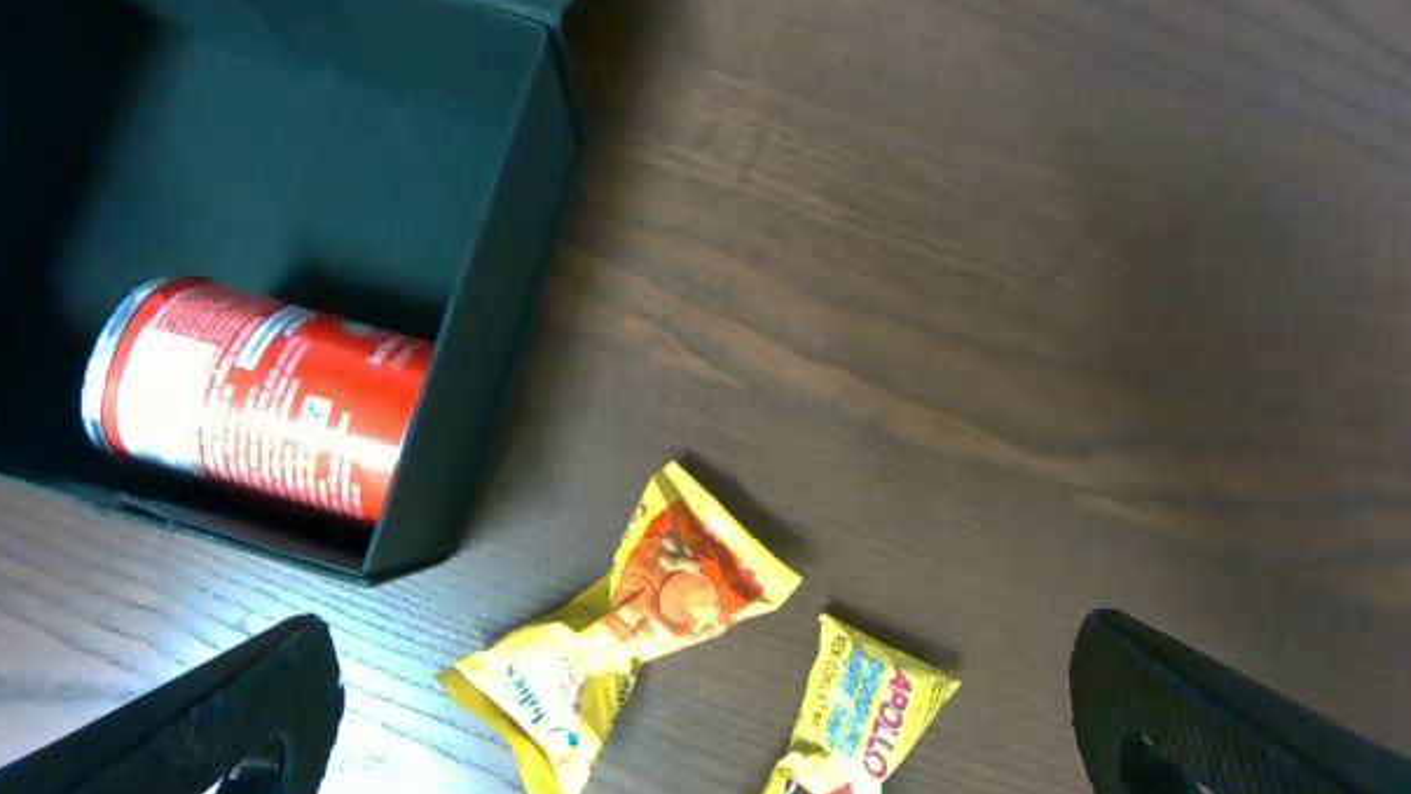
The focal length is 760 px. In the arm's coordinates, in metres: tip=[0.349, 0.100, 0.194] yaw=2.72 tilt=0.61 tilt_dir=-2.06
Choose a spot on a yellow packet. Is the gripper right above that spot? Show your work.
Yellow packet: at (696, 577)
Spot straight below the gripper: (672, 583)
Offset right in the image ≈ 0.008 m
Offset up in the image ≈ 0.002 m
Image right, in the arm's axes = (cos(yaw), sin(yaw)) = (cos(2.72), sin(2.72)) = (-0.912, 0.409)
Image up, in the arm's axes = (-sin(yaw), cos(yaw)) = (-0.409, -0.912)
Move = offset right × image right + offset up × image up = 0.008 × (-0.912, 0.409) + 0.002 × (-0.409, -0.912) = (-0.008, 0.001) m
Target = tip + move = (0.349, 0.100) + (-0.008, 0.001) = (0.341, 0.101) m
Distance to move = √((-0.008)² + 0.001²) = 0.008 m
Lined up (within 0.02 m)? 0.008 < 0.02, so yes
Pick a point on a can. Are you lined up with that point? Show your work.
Can: at (249, 389)
Spot straight below the gripper: (672, 583)
Offset right in the image ≈ -0.131 m
Offset up in the image ≈ 0.060 m
Image right, in the arm's axes = (cos(yaw), sin(yaw)) = (cos(2.72), sin(2.72)) = (-0.912, 0.409)
Image up, in the arm's axes = (-sin(yaw), cos(yaw)) = (-0.409, -0.912)
Move = offset right × image right + offset up × image up = -0.131 × (-0.912, 0.409) + 0.060 × (-0.409, -0.912) = (0.095, -0.108) m
Target = tip + move = (0.349, 0.100) + (0.095, -0.108) = (0.444, -0.008) m
Distance to move = √(0.095² + (-0.108)²) = 0.144 m
Lined up (within 0.02 m)? 0.144 ≥ 0.02, so no
